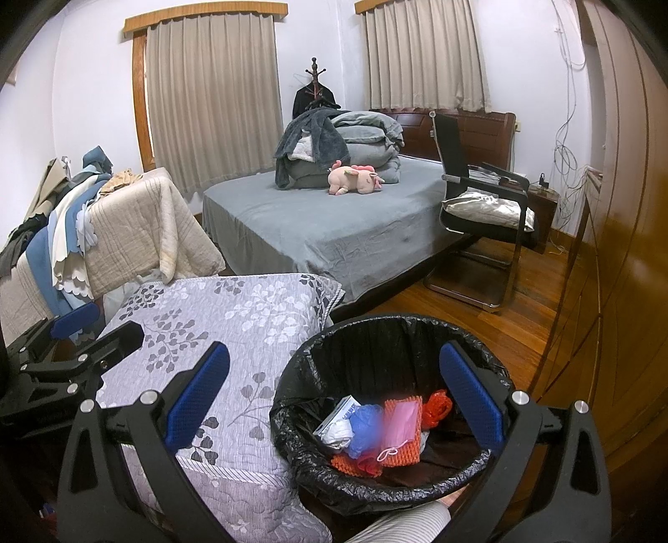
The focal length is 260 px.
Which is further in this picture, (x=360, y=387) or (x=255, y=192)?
(x=255, y=192)

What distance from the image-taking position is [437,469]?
28.0 cm

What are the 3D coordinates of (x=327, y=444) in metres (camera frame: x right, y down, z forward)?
(-0.012, 0.266, 0.336)

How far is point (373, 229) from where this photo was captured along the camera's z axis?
1036 millimetres

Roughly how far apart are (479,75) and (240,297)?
2.510 meters

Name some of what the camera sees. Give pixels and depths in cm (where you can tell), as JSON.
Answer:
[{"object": "striped sleeve", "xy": [409, 522]}, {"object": "small white box", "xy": [336, 414], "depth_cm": 40.6}, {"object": "red bag", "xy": [436, 407], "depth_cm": 36.9}, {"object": "folded quilt", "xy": [375, 154], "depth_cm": 141.4}, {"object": "pink mask", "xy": [403, 422], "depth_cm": 34.9}, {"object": "blue bag", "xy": [365, 422], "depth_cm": 36.9}]

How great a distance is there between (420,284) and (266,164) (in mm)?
2217

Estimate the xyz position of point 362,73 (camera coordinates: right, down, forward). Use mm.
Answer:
(341, -2486, 2444)

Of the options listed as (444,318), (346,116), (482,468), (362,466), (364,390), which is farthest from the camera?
(346,116)

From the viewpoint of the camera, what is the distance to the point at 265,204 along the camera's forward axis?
1.334m

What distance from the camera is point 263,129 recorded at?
2451 mm

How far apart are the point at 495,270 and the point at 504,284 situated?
169 mm

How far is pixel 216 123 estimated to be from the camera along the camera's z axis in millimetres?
2097

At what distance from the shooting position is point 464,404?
8.6 centimetres

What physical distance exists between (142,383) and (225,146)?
2.587 meters

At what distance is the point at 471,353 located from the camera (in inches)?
14.49

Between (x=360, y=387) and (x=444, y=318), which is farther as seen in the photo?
(x=444, y=318)

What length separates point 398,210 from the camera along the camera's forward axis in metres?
1.135
